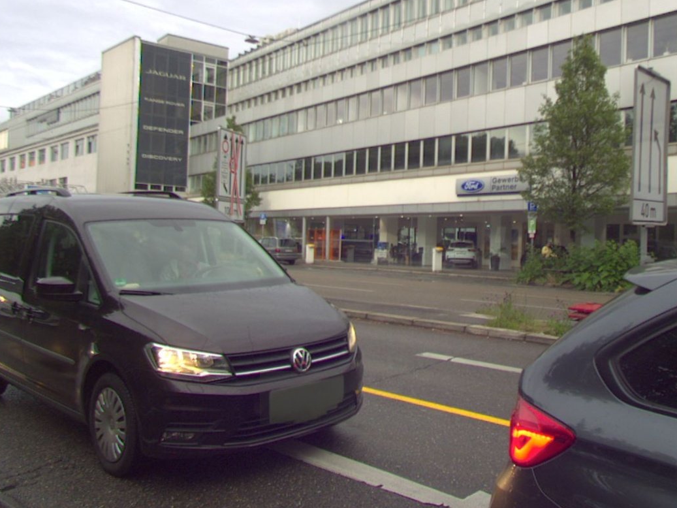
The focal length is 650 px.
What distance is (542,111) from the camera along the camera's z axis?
24845 millimetres

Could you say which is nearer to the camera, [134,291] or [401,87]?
[134,291]

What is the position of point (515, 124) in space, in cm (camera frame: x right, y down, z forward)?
(856, -608, 3070)

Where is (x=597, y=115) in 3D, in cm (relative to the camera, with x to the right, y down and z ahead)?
(981, -509, 2380)

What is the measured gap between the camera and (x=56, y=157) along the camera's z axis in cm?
7715

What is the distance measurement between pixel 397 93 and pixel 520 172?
51.1 ft

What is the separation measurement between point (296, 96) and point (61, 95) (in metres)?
35.3

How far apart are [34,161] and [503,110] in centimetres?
6834

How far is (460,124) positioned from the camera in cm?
3372

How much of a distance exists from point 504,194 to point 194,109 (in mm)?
41815

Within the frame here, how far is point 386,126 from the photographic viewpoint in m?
38.8

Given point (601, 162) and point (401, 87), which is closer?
point (601, 162)

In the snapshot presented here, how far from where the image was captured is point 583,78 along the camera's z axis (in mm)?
24497

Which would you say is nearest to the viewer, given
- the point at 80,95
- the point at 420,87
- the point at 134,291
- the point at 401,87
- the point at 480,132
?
the point at 134,291

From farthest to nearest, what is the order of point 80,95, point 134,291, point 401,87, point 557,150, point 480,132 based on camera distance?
point 80,95
point 401,87
point 480,132
point 557,150
point 134,291

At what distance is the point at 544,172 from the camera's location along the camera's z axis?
24151mm

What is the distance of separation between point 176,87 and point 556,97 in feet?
139

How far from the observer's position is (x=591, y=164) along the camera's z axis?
23.3 m

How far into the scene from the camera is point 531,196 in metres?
27.9

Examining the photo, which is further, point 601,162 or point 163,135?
point 163,135

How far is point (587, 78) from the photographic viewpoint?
23934 mm

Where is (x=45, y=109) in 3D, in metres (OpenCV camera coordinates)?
(-34.73, -16.75, 79.62)

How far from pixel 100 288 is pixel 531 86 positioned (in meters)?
28.8
